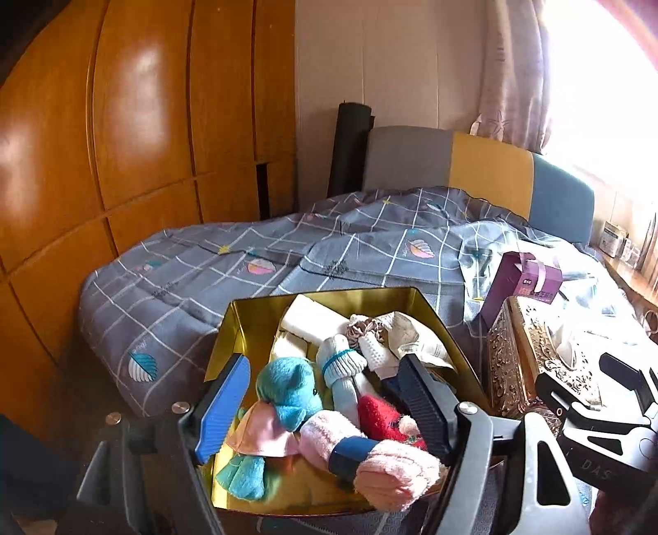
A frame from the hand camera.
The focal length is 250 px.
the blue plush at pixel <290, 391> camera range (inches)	8.2
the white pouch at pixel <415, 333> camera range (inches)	10.4
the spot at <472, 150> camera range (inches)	31.8
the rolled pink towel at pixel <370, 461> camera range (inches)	5.9
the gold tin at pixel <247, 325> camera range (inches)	14.6
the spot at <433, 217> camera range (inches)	27.9
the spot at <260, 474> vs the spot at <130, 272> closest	spot at <260, 474>
